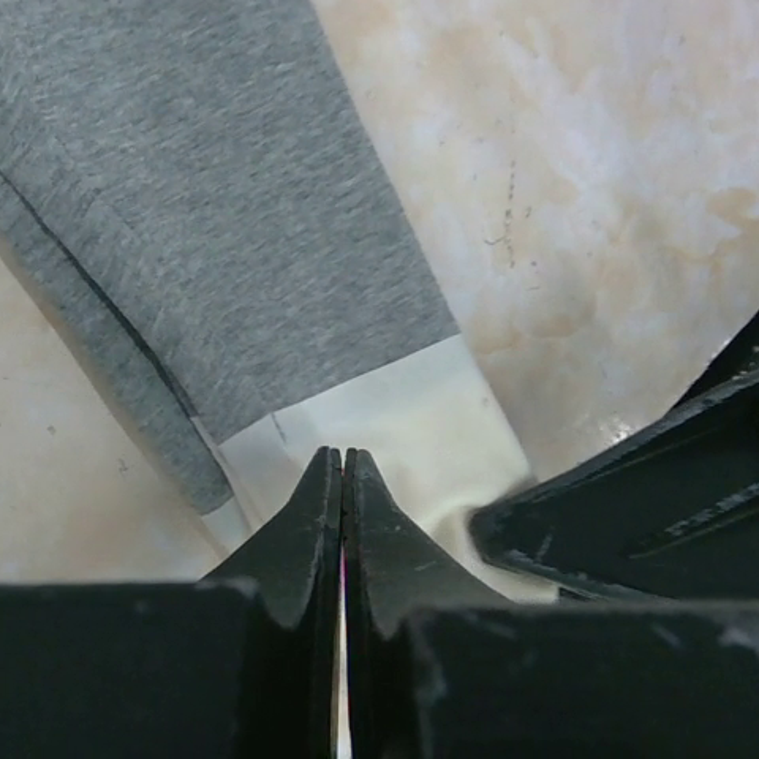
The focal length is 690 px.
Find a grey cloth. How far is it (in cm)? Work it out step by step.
Pixel: (147, 125)
Opposite edges: (23, 263), (333, 61)
Size in the image = √((333 - 23)² + (263 - 61)²) = 370 px
Real size ≈ 8.4 cm
Depth = focal length · real size / size in the image = 690 · 8.4 / 370 = 15.7 cm
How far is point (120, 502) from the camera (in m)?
0.161
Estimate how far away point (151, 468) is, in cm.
16.4
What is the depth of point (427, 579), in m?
0.079
